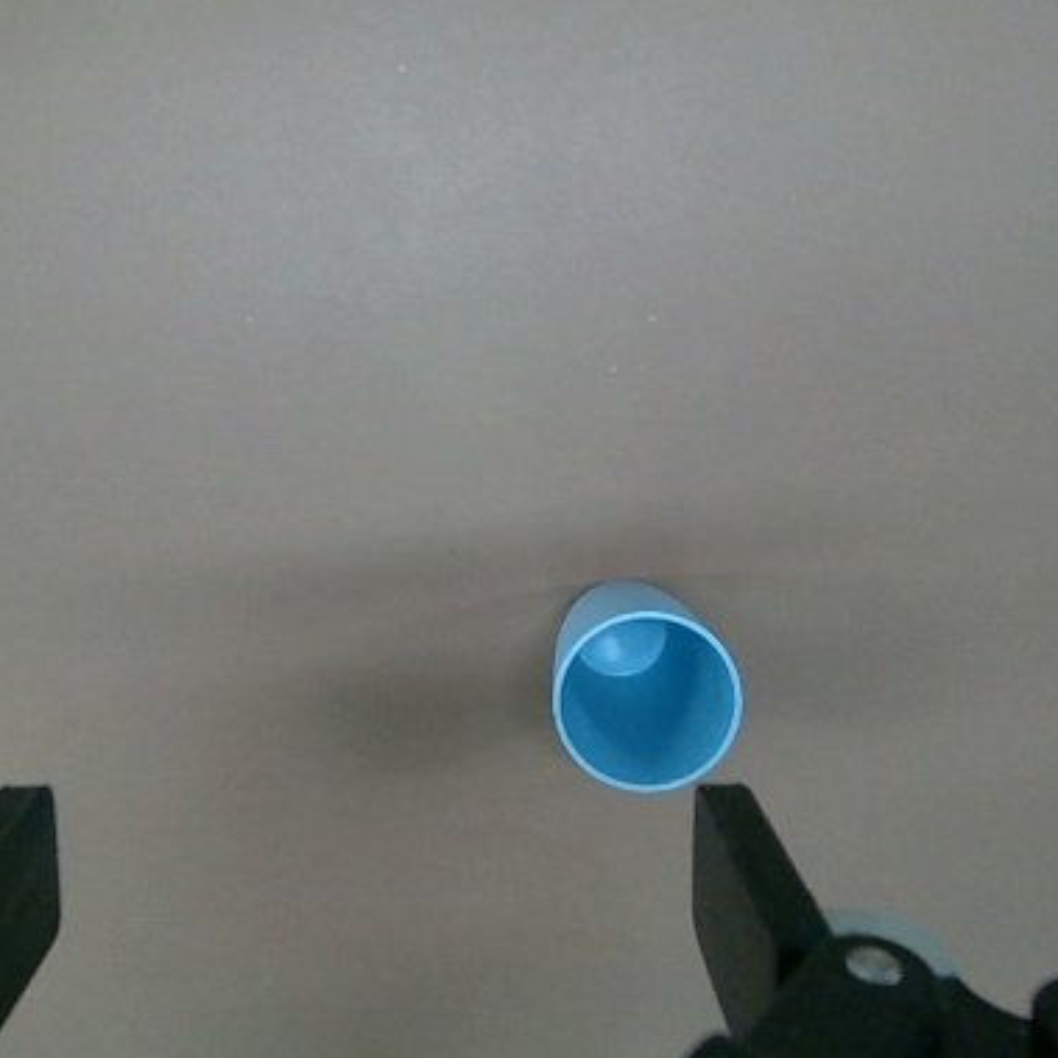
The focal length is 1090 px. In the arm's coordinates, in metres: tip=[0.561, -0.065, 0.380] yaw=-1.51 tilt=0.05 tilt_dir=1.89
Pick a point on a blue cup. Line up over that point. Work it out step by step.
Blue cup: at (646, 688)
Where the gripper would land: (463, 447)
Error right in the picture ≈ 0.090 m
Error up in the picture ≈ -0.121 m
Picture right, in the arm's axes = (cos(yaw), sin(yaw)) = (cos(-1.51), sin(-1.51)) = (0.061, -0.998)
Picture up, in the arm's axes = (-sin(yaw), cos(yaw)) = (0.998, 0.061)
Move = error right × picture right + error up × picture up = 0.090 × (0.061, -0.998) + (-0.121) × (0.998, 0.061) = (-0.115, -0.097) m
New position = tip + move = (0.561, -0.065) + (-0.115, -0.097) = (0.446, -0.162) m
Distance to move = √((-0.115)² + (-0.097)²) = 0.150 m
Already lined up (within 0.02 m)? 0.150 ≥ 0.02, so no
